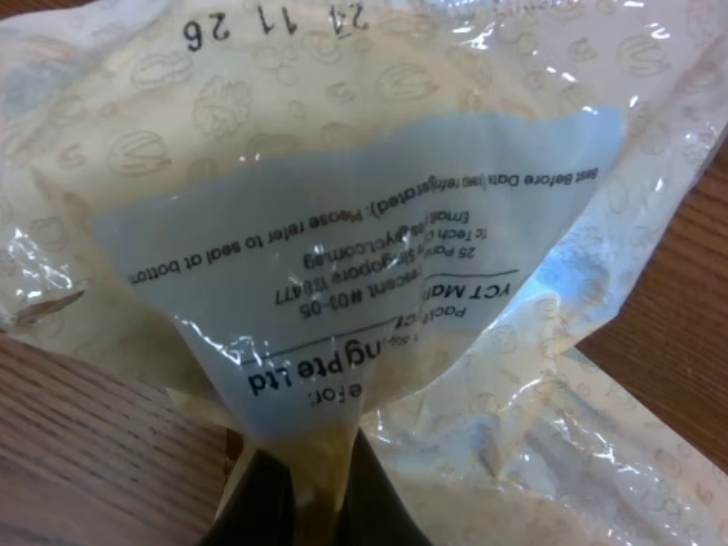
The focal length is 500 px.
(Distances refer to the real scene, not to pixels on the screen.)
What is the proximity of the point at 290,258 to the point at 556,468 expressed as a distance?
14.6 cm

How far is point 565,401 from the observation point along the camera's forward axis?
19.7 cm

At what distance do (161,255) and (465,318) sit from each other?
68 mm

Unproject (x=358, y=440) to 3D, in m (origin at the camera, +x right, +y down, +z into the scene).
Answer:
(-0.001, 0.028, 0.085)

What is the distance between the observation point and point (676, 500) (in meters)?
0.207

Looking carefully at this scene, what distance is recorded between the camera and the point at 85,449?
0.549ft

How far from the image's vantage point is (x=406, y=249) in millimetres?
107

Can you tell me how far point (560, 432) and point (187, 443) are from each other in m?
0.138

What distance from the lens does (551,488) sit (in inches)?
7.63

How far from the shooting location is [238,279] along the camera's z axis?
103 mm

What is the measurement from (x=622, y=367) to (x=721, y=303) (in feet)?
0.203

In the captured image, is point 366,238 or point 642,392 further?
point 642,392

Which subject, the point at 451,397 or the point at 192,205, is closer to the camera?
the point at 192,205

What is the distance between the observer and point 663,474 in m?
0.207

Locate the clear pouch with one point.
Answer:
(335, 225)

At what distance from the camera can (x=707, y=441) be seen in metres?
0.229

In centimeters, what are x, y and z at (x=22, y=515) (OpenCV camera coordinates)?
(-11.6, 8.3, 15.9)

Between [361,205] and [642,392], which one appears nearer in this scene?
[361,205]
